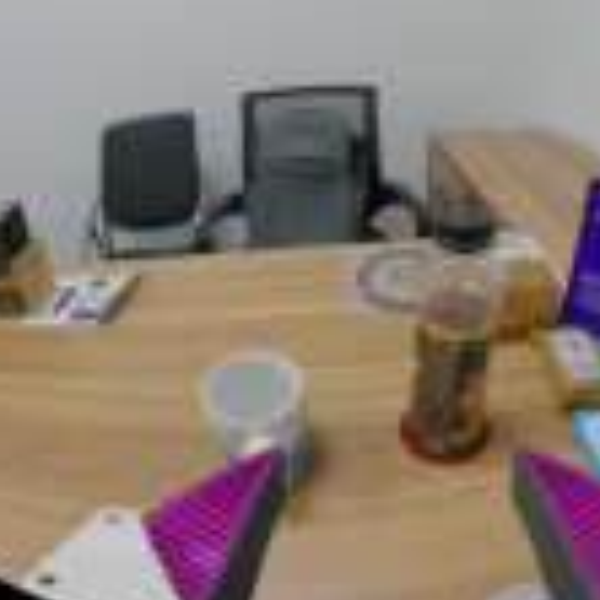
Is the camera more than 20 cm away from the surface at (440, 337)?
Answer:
Yes.
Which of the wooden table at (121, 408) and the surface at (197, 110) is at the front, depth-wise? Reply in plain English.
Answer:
Of the wooden table at (121, 408) and the surface at (197, 110), the shallower in depth is the wooden table at (121, 408).
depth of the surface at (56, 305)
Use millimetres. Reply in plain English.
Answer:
The surface at (56, 305) has a depth from the camera of 704 mm.
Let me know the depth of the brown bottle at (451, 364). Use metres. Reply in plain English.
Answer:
The camera sees the brown bottle at (451, 364) at a depth of 0.345 m.
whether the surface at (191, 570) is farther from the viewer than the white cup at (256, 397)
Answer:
No.
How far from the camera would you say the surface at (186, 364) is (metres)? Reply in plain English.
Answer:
In this image, the depth of the surface at (186, 364) is roughly 0.562 m.
